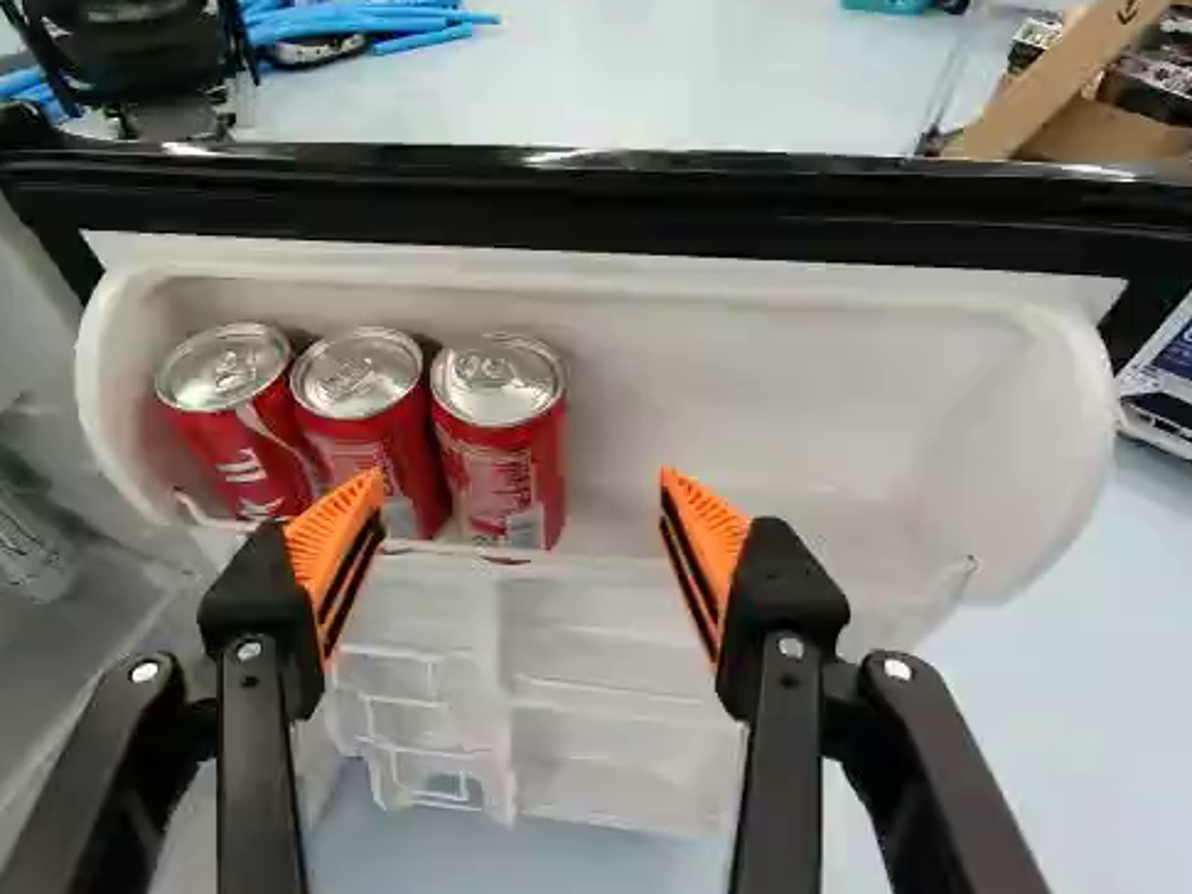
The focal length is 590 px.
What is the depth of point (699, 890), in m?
0.639
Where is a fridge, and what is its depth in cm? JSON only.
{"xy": [876, 347], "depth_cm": 23.4}
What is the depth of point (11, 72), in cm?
248.3
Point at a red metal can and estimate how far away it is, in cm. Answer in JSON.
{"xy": [500, 384], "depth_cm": 22.9}
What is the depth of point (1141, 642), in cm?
86.0
